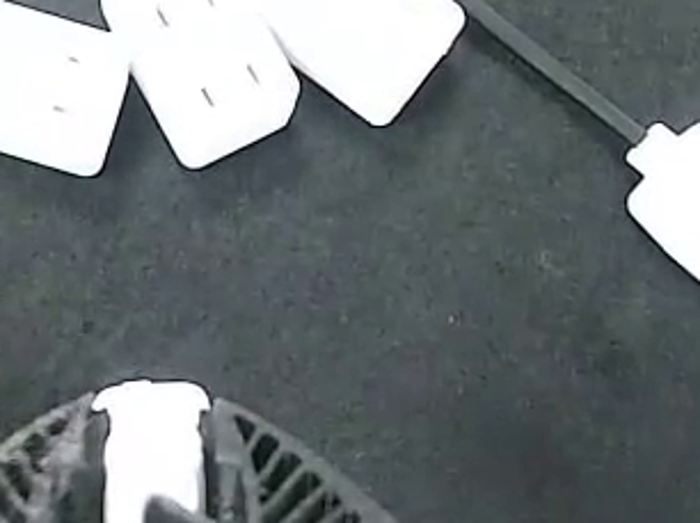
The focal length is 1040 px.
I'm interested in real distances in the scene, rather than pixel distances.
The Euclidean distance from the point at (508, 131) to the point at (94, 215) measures 4.2 inches.
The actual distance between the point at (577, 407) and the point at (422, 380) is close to 1.5 inches.
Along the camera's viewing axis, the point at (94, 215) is 9.6 inches out.
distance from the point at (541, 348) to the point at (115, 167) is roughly 4.4 inches
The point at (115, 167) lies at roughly 9.8 inches from the camera.
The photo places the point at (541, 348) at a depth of 10.3 inches.
